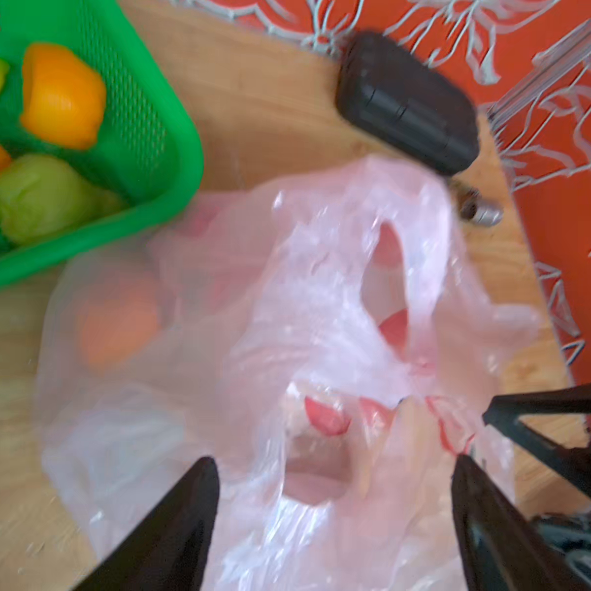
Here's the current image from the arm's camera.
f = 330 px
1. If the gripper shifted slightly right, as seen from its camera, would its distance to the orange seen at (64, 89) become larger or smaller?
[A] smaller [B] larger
B
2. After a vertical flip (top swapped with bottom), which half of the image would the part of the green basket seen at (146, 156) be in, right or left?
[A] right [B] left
B
